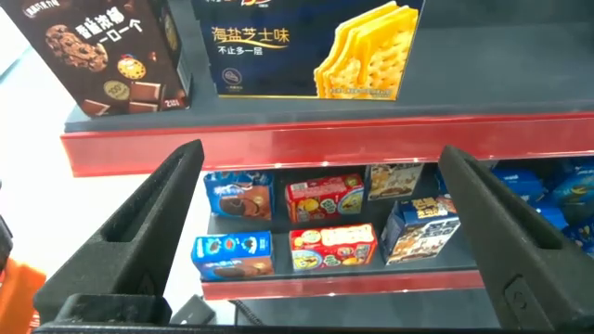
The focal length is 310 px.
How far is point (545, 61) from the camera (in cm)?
31.0
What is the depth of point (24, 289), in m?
0.33
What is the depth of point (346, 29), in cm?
22.4
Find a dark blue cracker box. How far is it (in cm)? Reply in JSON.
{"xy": [232, 256], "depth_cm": 52.6}
